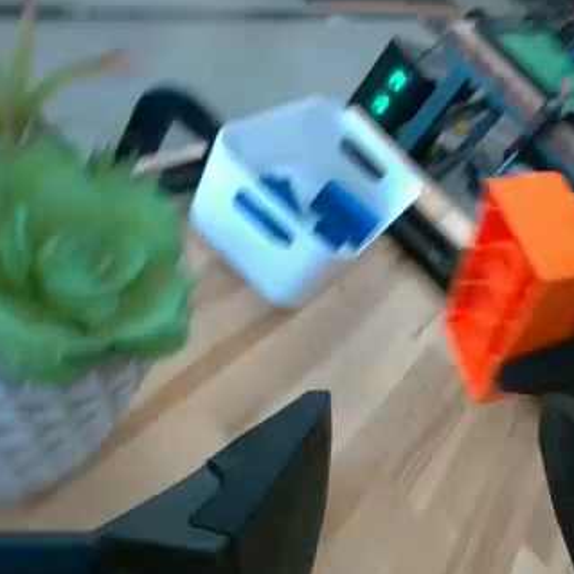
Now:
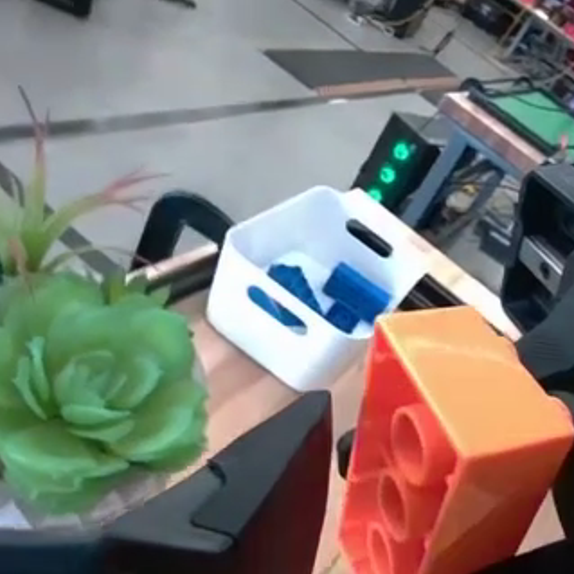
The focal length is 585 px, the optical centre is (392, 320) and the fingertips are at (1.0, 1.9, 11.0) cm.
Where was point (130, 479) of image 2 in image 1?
[112, 361]
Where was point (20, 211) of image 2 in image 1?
[5, 73]
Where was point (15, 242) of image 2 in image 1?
out of view
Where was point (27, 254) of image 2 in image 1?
[12, 117]
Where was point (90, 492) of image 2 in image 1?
[71, 367]
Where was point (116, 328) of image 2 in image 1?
[104, 205]
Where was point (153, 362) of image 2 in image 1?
[141, 245]
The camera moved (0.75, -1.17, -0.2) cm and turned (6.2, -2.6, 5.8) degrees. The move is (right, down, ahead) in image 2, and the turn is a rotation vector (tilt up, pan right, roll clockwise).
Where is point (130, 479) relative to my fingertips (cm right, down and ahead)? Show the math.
Same point in image 1: (112, 361)
Lens distortion: small
Corrected for the turn = (112, 361) rotated by (-6.2, 2.6, -5.8) degrees = (148, 451)
Shift in y = 451 − 479 = -28 px
Pixels from centre = 451 − 320 = 131 px
Depth = (focal length × move down − pixels from centre × move ahead) ÷ shift = (585 × (-1.17) − 131 × (-0.2)) ÷ (-28) = (-684.45 − (-26.2)) ÷ (-28) = -658.25 ÷ (-28) = 23.5 cm
Right of the camera = (x − centre x) × depth ÷ focal length = (130 − 392) × 23.5 ÷ 585 = -10.5 cm
Down from the camera = (y − centre y) × depth ÷ focal length = (479 − 320) × 23.5 ÷ 585 = 6.4 cm
From the fingertips = (right, down, depth) − fingertips = (-10.5, 6.4, 23.5) − (1.0, 1.9, 11.0) = (-11.5, 4.5, 12.5) cm
Is that point where the fingertips would close? no
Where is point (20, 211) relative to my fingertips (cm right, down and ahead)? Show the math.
Same point in image 1: (5, 73)
Lens distortion: small, but the point shifts too little to triangulate reliably
Estimated depth ≈ 23.3 cm
Right of the camera ≈ -15.0 cm
Down from the camera ≈ -4.4 cm
From the fingertips = (right, down, depth) − fingertips = (-15.0, -4.4, 23.3) − (1.0, 1.9, 11.0) = (-16.0, -6.3, 12.3) cm
Is that point where the fingertips would close? no
